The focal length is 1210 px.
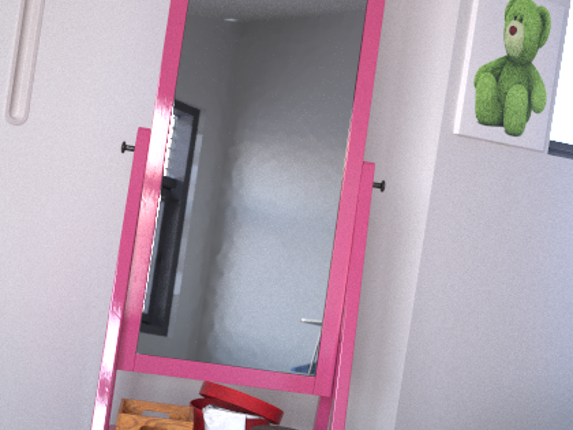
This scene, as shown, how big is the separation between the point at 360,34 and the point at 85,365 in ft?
3.49

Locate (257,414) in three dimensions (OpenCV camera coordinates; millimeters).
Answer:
(-70, 482, 2937)

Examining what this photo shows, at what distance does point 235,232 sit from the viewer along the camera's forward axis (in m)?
2.75

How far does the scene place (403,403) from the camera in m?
3.37

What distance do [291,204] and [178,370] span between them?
45cm

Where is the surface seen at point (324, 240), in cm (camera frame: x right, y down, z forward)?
(9, 6, 277)

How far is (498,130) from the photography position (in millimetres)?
3487

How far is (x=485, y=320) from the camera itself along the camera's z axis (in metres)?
3.60

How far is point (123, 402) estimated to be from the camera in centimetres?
275

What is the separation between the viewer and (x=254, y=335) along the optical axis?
9.01 ft

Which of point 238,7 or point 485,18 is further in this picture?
point 485,18

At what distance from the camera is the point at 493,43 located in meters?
3.41

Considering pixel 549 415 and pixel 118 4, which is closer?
pixel 118 4

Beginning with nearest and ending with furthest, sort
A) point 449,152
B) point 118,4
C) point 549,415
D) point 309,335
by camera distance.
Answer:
1. point 309,335
2. point 118,4
3. point 449,152
4. point 549,415

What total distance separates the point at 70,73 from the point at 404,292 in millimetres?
1123

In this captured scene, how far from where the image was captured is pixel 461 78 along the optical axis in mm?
3353

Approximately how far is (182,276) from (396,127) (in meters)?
0.96

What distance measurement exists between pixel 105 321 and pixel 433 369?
98cm

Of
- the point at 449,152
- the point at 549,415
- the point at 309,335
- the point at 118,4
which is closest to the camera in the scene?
the point at 309,335

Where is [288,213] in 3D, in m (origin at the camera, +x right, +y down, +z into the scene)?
(0.01, 0.00, 2.76)

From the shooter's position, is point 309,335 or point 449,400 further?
point 449,400

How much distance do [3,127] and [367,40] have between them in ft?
2.81

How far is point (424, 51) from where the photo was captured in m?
3.37
